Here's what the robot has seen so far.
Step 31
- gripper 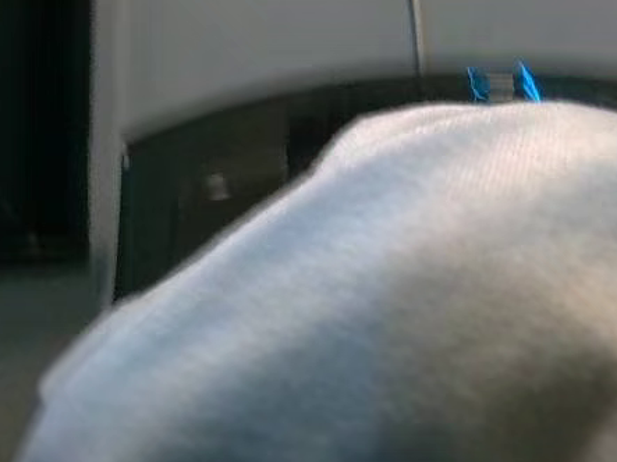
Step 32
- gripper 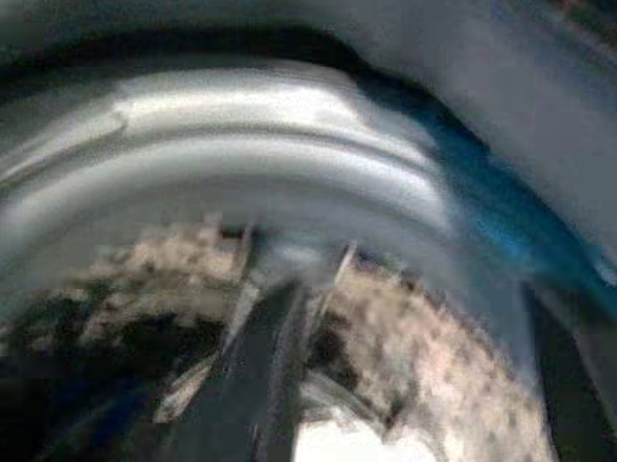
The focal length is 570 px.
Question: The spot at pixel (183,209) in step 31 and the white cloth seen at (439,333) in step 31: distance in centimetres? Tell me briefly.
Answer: Close to 37.0cm.

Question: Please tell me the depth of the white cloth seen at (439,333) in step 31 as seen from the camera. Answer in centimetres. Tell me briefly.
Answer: About 5.0cm.

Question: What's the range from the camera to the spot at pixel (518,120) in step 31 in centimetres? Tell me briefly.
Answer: I'd estimate 6.4cm.

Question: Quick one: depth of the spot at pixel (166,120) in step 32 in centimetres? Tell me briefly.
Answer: I'd estimate 32.1cm.

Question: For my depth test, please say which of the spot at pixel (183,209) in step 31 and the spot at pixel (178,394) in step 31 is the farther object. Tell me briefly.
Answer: The spot at pixel (183,209) in step 31 is the more distant one.

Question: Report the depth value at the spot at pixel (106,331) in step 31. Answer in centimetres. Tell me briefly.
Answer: Maybe 6.4cm.

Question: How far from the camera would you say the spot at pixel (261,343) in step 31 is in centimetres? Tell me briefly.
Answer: 5.3cm from the camera.

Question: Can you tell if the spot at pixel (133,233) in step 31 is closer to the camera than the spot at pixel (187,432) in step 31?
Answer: No.

